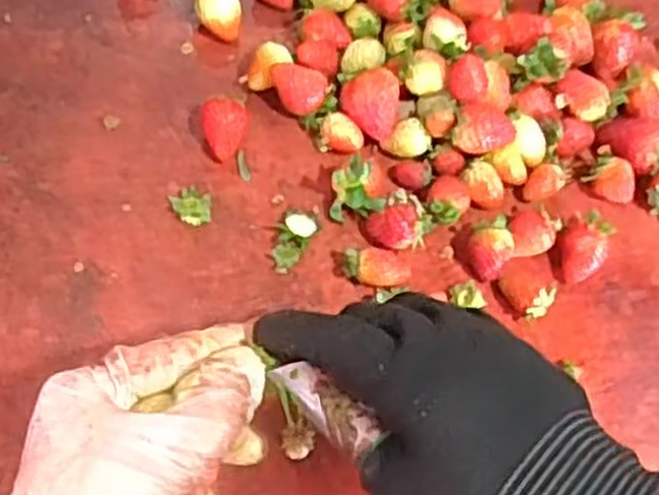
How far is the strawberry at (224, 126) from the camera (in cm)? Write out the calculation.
Edge pixels: (223, 96), (223, 163)
Actual size ≈ 3.5 cm
Apparent size = 163 - 96 = 67 px
Focal length ≈ 810 px
Distance from the camera = focal length × actual size / apparent size = 810 × 3.5 / 67 = 42.3 cm
